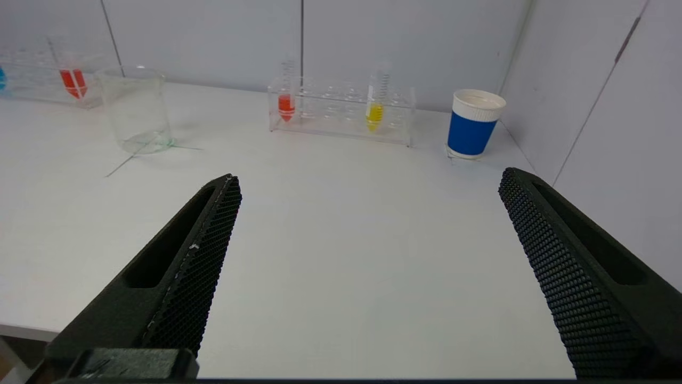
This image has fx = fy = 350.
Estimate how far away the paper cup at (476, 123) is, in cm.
55.3
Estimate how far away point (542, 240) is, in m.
0.097
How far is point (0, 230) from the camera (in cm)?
35.4
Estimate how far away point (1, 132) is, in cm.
51.4
